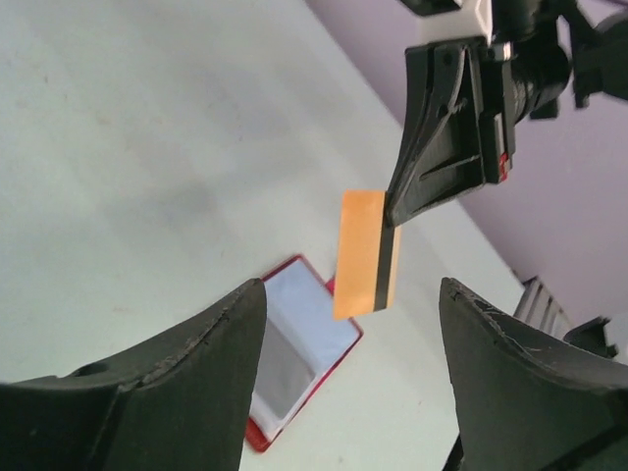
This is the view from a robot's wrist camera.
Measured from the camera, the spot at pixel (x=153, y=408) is 68mm away.
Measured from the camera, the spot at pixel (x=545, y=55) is 310mm away.
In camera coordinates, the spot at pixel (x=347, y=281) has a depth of 268mm.
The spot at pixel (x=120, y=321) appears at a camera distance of 301mm.
